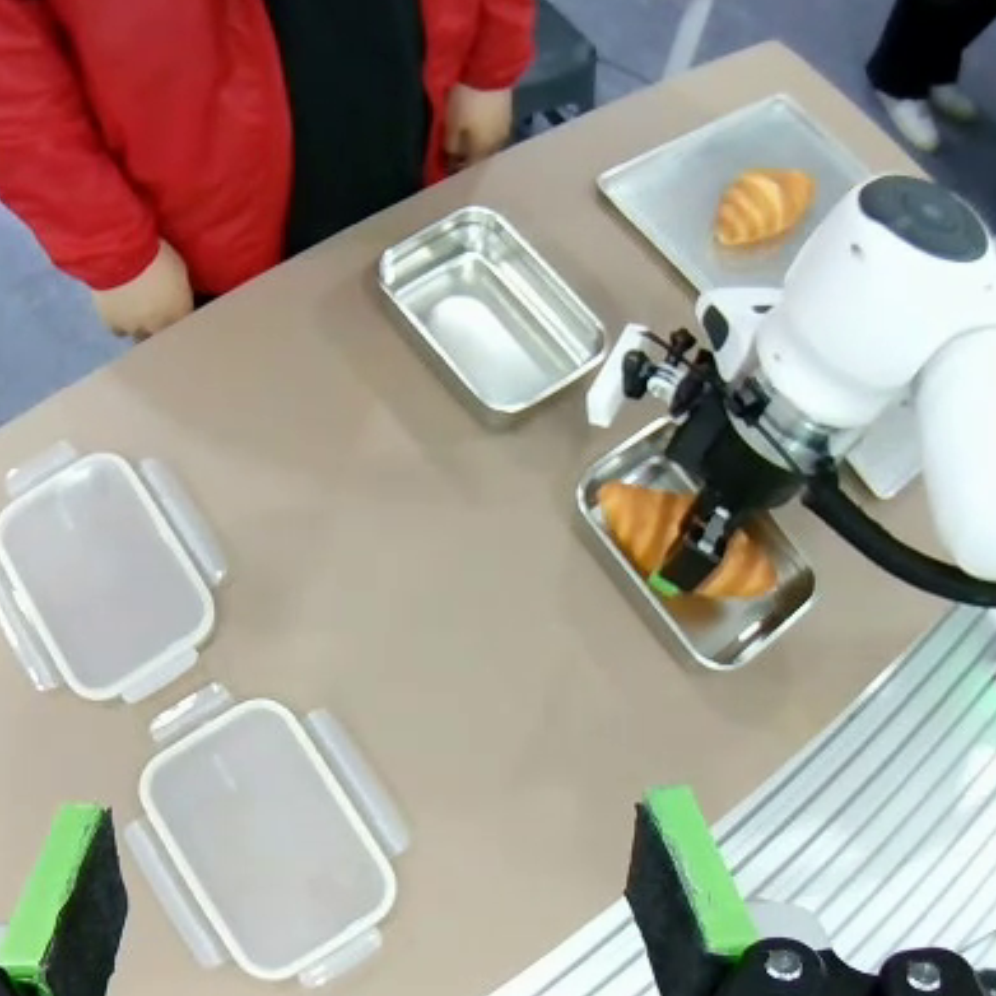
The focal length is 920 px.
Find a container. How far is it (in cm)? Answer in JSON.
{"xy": [492, 319], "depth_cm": 78.2}
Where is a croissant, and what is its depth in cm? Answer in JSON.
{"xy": [765, 205], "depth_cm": 78.5}
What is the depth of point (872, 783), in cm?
78.9
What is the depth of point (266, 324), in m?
0.779
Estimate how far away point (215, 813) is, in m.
0.652
